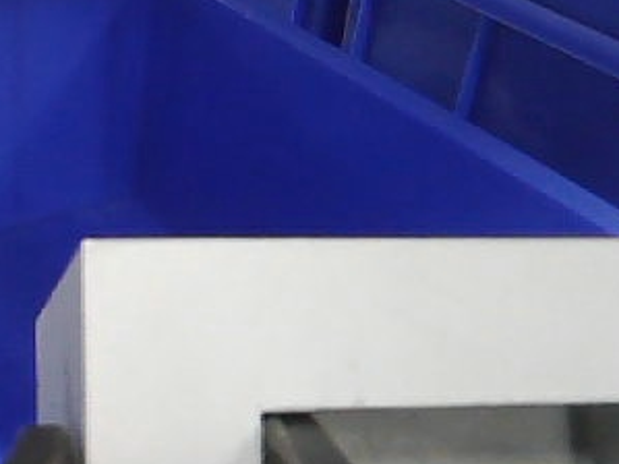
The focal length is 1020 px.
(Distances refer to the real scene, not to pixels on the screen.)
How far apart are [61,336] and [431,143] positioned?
36.2 cm

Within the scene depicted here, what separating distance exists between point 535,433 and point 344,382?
0.108 feet

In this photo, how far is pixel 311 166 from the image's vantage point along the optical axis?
1.775ft

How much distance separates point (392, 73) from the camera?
72.6 cm

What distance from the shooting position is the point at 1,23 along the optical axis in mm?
548

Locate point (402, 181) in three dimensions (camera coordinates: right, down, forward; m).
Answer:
(0.043, -0.024, 0.496)

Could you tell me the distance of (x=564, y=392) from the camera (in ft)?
0.421

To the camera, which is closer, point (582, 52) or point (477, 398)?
point (477, 398)

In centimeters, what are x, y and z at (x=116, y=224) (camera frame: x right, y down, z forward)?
(-12.4, -0.5, 65.0)

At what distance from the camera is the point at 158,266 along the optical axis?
0.380ft

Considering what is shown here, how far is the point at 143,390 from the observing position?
11.3 cm

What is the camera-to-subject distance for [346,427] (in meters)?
0.132

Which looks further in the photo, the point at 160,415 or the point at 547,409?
the point at 547,409

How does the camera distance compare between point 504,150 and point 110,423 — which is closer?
point 110,423

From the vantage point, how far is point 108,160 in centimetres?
65.0

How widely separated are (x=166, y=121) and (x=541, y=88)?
0.737ft

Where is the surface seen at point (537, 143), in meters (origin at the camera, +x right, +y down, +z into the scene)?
(0.137, -0.054, 0.649)

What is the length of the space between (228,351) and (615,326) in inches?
1.91

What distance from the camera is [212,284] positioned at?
0.117 meters

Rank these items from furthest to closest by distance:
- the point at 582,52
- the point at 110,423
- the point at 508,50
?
1. the point at 508,50
2. the point at 582,52
3. the point at 110,423

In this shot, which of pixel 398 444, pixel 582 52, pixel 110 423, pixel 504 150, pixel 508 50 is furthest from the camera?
pixel 508 50

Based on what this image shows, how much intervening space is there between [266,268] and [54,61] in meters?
0.500

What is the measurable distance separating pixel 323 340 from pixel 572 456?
4.1 cm
